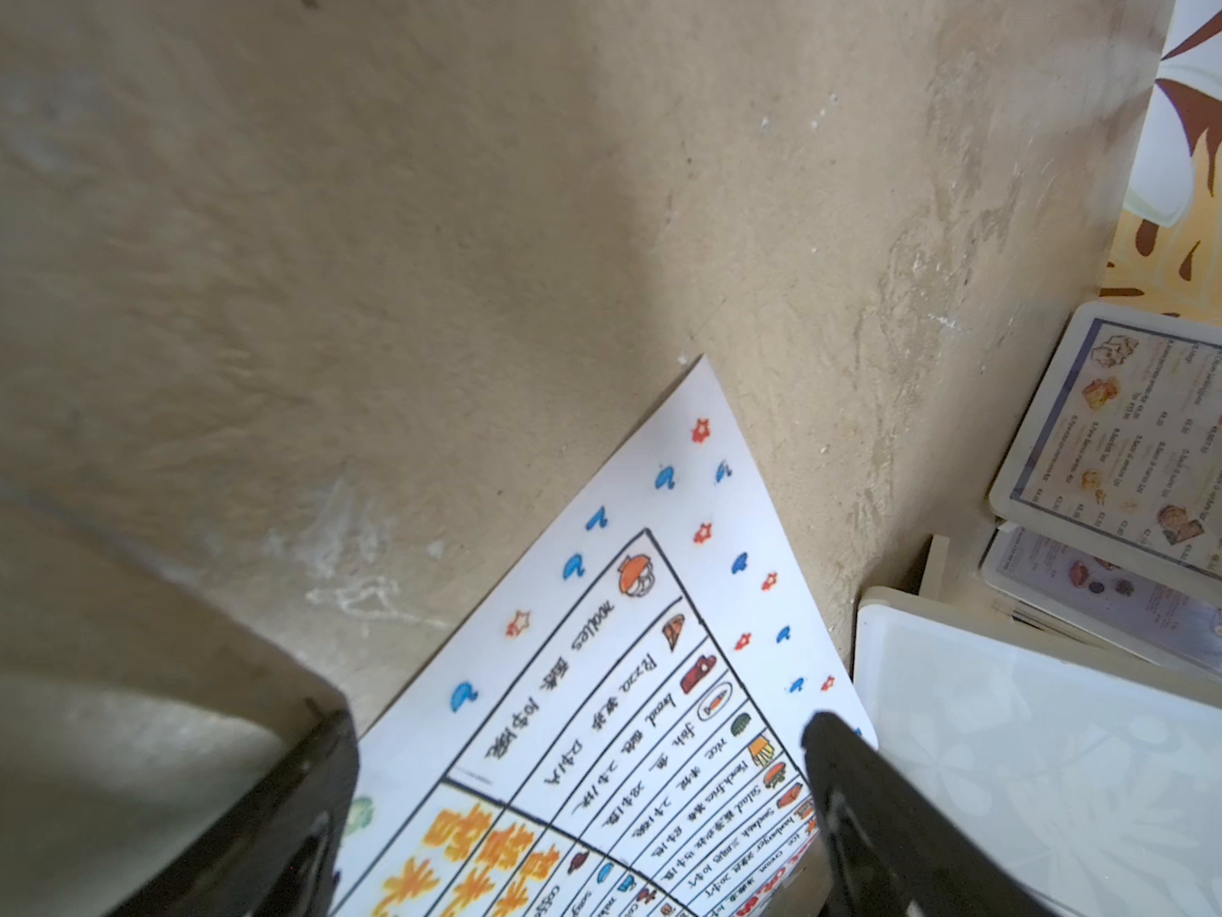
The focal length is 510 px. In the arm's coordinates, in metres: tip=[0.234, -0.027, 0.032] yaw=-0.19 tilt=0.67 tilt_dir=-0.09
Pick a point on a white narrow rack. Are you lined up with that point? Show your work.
White narrow rack: pixel (1048, 753)
Spot straight below the gripper: (507, 646)
Gap right in the picture: about 0.237 m
Gap up in the picture: about -0.138 m
Picture right, in the arm's axes = (cos(yaw), sin(yaw)) = (cos(-0.19), sin(-0.19)) = (0.982, -0.189)
Picture up, in the arm's axes = (-sin(yaw), cos(yaw)) = (0.189, 0.982)
Move = gap right * picture right + gap up * picture up = 0.237 * (0.982, -0.189) + (-0.138) * (0.189, 0.982) = (0.207, -0.180) m
Target = tip + move = (0.234, -0.027) + (0.207, -0.180) = (0.441, -0.207) m
Length of the move = sqrt(0.207^2 + (-0.180)^2) = 0.274 m
Lined up (within 0.02 m)? 0.274 >= 0.02, so no
